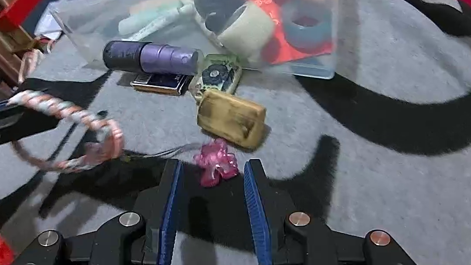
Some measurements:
**Question:** If you scatter-plot the objects' pixel coordinates on matplotlib's default y-up axes without inverting them, which of the pink bow clip or the purple cylinder at [150, 54] is plotted higher?
A: the purple cylinder B: the pink bow clip
**Answer:** B

**Question:** Cropping in from just one edge, from which edge, top or bottom, would the pink bow clip survive longer than the purple cylinder at [150, 54]?
A: top B: bottom
**Answer:** A

